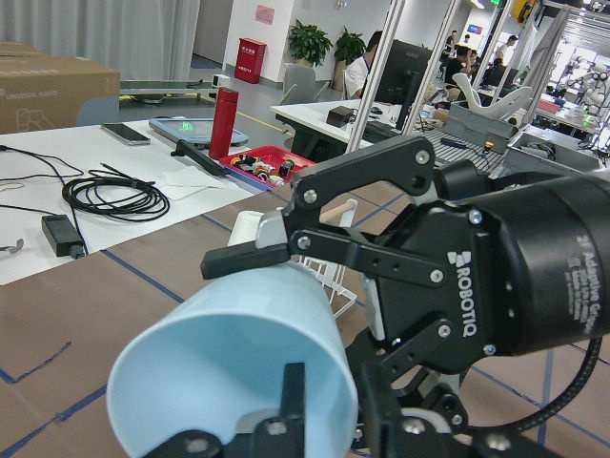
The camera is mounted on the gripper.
Prompt: Under 400 millimeters from the camera, pixel [467, 211]?
a) No b) Yes
Response: b) Yes

Prompt: Report the depth value at pixel [54, 432].
a) 275 millimeters b) 103 millimeters c) 168 millimeters d) 449 millimeters
Response: d) 449 millimeters

Prompt: What's the depth to pixel [282, 268]?
a) 191 millimeters b) 406 millimeters
Response: a) 191 millimeters

Prompt: So how far away from us is pixel [89, 445] in this picture?
a) 448 millimeters b) 719 millimeters
Response: a) 448 millimeters

Prompt: From this vantage point, how far off is pixel [200, 379]?
a) 367 millimeters b) 192 millimeters
Response: b) 192 millimeters

Prompt: Compute the depth of pixel [482, 178] in camera coordinates.
a) 45 millimeters b) 78 millimeters c) 237 millimeters d) 136 millimeters
Response: c) 237 millimeters

